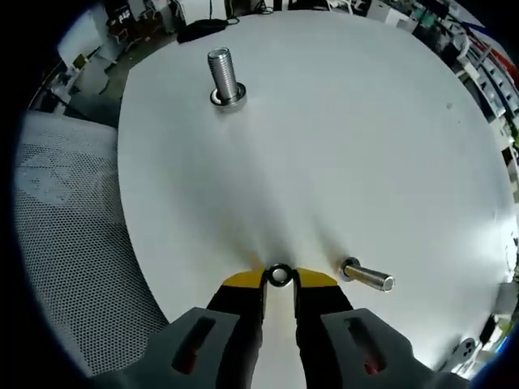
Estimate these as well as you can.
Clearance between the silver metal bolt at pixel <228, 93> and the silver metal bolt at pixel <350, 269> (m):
0.162 m
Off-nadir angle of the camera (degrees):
14 degrees
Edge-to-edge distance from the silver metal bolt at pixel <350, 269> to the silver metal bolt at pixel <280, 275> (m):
0.041 m
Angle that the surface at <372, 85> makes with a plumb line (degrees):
90 degrees
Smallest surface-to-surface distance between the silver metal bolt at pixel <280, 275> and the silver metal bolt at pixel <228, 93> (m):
0.145 m
